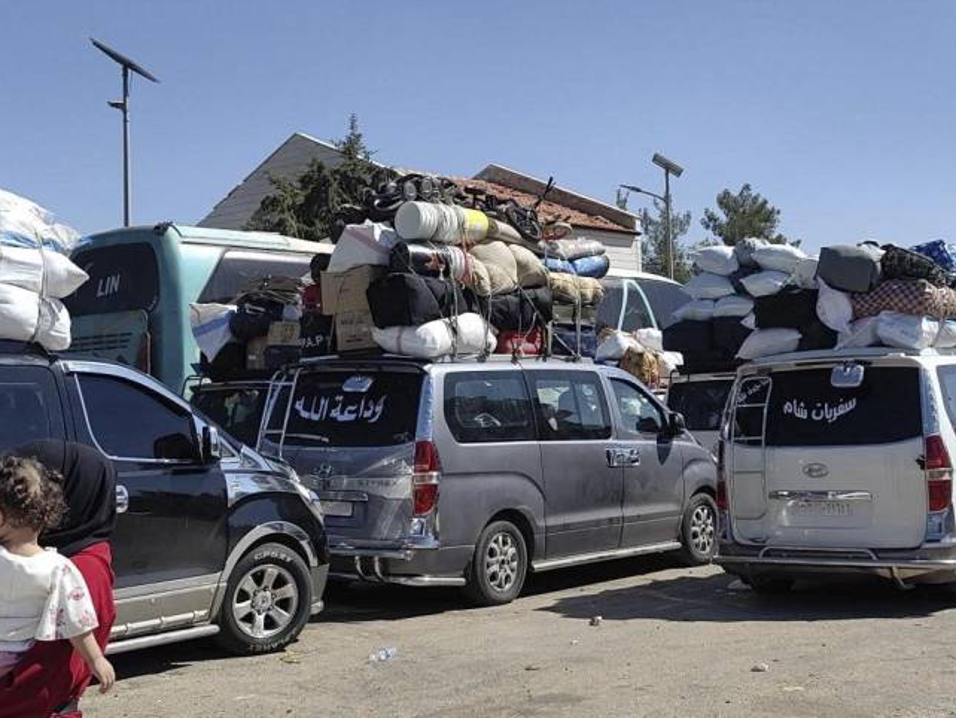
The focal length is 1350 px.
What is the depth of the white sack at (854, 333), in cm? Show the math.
Opposite edges: (837, 339), (878, 339)
Real size ≈ 32.1 cm
Size in pixels = 878 - 837 = 41 px
Distance = focal length * real size / size in pixels = 1350 * 32.1 / 41 = 1057.0 cm
